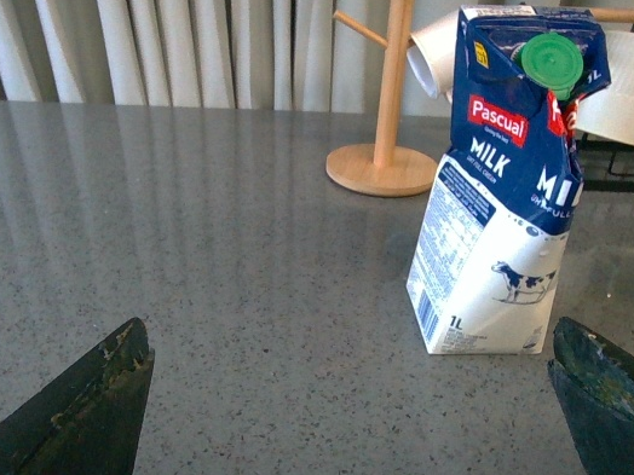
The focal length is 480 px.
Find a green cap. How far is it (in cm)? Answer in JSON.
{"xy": [549, 58], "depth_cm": 22.4}
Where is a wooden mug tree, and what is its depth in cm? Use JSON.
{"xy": [380, 168], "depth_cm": 53.2}
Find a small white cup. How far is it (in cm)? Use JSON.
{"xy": [617, 113], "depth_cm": 46.7}
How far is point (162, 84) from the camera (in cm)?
74.4
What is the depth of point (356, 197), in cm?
49.5
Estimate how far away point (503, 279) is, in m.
0.253
